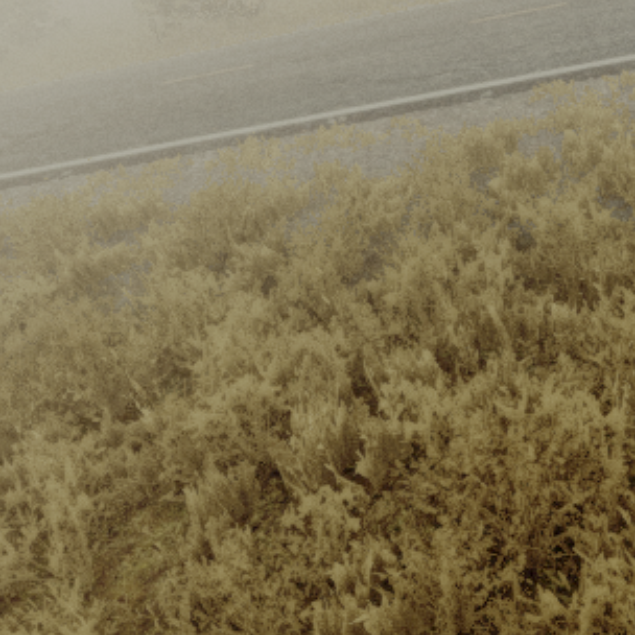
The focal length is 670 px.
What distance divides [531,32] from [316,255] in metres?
7.06

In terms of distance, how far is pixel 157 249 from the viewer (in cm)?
627

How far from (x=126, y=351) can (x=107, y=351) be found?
40cm

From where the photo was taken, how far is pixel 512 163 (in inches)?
220

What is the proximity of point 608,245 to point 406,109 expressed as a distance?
4.64 m

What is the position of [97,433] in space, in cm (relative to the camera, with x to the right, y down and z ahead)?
(-136, 67, 470)

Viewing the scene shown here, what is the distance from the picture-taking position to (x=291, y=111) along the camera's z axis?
912 cm

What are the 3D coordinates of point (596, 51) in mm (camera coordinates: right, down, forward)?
(3768, -3577, 8156)

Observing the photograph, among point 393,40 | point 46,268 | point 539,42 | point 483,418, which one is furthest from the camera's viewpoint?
point 393,40

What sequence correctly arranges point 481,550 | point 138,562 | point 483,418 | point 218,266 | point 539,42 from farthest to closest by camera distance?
point 539,42, point 218,266, point 138,562, point 483,418, point 481,550

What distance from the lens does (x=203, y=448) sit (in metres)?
4.12

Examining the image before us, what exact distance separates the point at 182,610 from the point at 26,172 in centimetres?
796

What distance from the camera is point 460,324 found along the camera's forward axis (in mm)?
4141

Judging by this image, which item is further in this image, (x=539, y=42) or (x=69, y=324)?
(x=539, y=42)

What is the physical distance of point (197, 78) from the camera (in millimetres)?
12097

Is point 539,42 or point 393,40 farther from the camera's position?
point 393,40

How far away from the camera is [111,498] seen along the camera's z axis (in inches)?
169

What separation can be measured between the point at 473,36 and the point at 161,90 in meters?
5.63

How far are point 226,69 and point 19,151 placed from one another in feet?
12.5

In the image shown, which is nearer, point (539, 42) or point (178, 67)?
point (539, 42)

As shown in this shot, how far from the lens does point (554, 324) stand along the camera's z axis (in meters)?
4.49

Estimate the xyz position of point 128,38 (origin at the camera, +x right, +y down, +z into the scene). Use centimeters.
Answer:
(-553, -822, 1914)

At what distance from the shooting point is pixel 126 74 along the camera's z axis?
14.4m
